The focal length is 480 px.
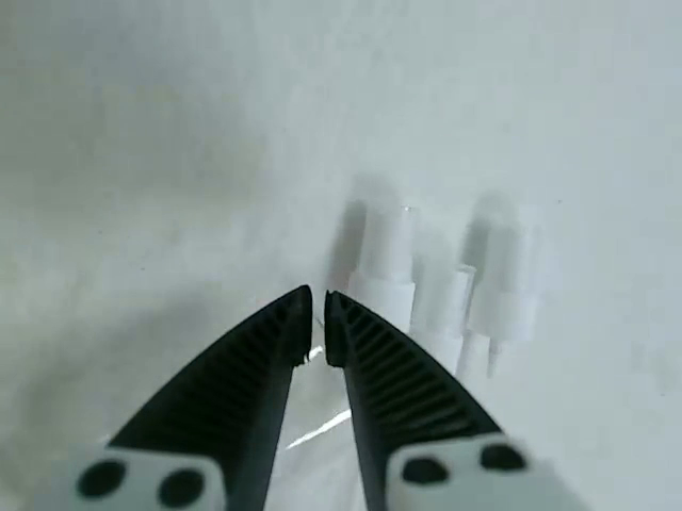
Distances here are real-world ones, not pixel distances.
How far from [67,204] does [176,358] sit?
0.059 m

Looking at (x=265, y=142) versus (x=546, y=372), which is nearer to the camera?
(x=265, y=142)

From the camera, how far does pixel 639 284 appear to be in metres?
0.205

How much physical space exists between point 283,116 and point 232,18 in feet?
0.111

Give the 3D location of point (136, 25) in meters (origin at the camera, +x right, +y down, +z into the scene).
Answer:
(-0.065, -0.071, 0.148)

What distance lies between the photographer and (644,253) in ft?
0.668

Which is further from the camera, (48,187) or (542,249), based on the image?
(542,249)

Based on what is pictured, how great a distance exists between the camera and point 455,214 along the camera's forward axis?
18.1 cm

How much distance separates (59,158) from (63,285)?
39 mm

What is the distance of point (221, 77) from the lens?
15.6 cm

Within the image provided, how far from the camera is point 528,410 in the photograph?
0.197m

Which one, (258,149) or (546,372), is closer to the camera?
(258,149)

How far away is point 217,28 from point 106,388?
0.121m

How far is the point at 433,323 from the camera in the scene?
180 millimetres

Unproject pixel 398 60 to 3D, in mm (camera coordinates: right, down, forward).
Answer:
(17, -69, 169)

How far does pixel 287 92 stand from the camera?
0.530 ft

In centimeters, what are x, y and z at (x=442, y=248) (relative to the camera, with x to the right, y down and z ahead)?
(3.5, -0.3, 18.1)

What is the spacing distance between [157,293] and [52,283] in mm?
30

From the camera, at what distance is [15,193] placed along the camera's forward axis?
145 millimetres

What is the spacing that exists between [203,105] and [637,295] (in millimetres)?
189

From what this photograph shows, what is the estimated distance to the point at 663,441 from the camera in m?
0.217
